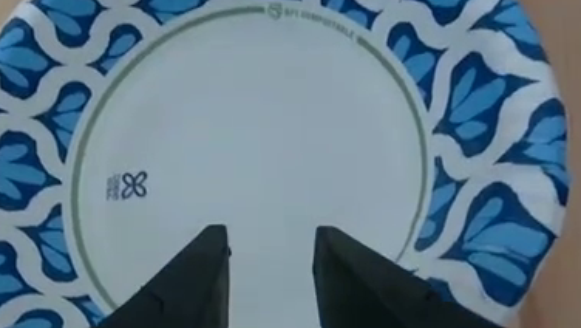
[request] I need to know which of the surface at <122, 314> and the surface at <315, 150> is farther from the camera.
[reply] The surface at <315, 150>
[request] From this vantage point, how far off is the surface at <540, 87>?
[reply] About 136mm
[request] From the camera, how far is the surface at <122, 84>?
[reply] About 203mm
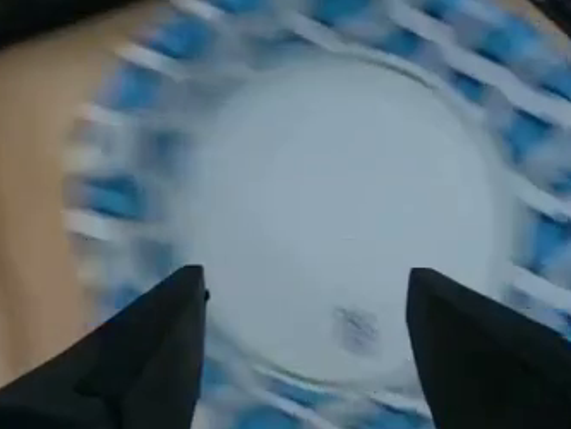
[request] I need to know which of the surface at <110, 206> and the surface at <463, 422> is farther from the camera.
[reply] The surface at <110, 206>
[request] From this vantage point, how far off is the surface at <352, 314>?
[reply] About 228mm
[request] From the camera, how far is the surface at <208, 43>?
[reply] About 267mm
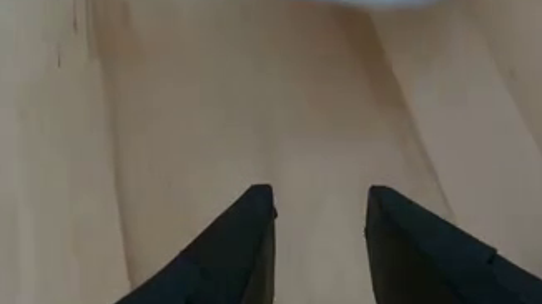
[request] I need to know which of the surface at <215, 20> and the surface at <469, 160> is farther from the camera.
[reply] The surface at <215, 20>
[request] From this vantage point, how far off is the surface at <504, 49>?
[reply] About 253mm
[request] From the camera, how far is the surface at <459, 195>?
[reply] About 229mm
